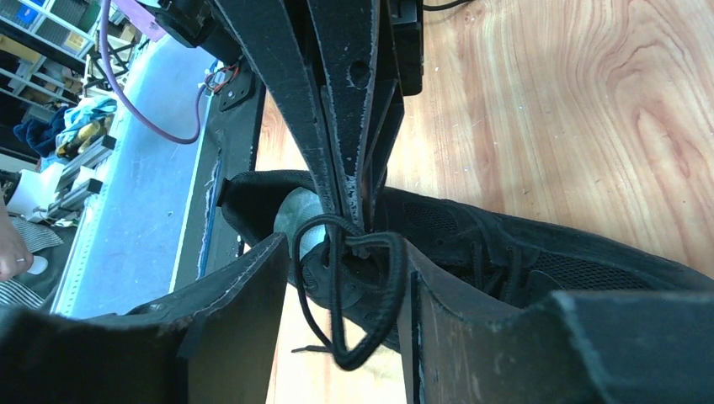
The spot at (578, 65) — depth?
A: 14 centimetres
B: 24 centimetres
Answer: B: 24 centimetres
Camera distance of the spot at (558, 168)?
A: 44 centimetres
B: 22 centimetres
Answer: B: 22 centimetres
What's the additional depth of the spot at (512, 198) compared with the spot at (330, 55)?
A: 12 centimetres
B: 8 centimetres
Answer: A: 12 centimetres
Which is the more faraway one, the spot at (580, 66) or the spot at (319, 169)?
A: the spot at (319, 169)
B: the spot at (580, 66)
Answer: B: the spot at (580, 66)
how far is it the spot at (578, 65) to the spot at (319, 169)
A: 7 centimetres
B: 12 centimetres
C: 21 centimetres
D: 35 centimetres
Answer: C: 21 centimetres
How far apart, point to point, are the spot at (330, 55) and the spot at (580, 66)?
A: 20 centimetres
B: 37 centimetres
Answer: A: 20 centimetres
For this image, determine the depth of the spot at (454, 95).
A: 16 centimetres
B: 55 centimetres
C: 8 centimetres
D: 29 centimetres
Answer: D: 29 centimetres
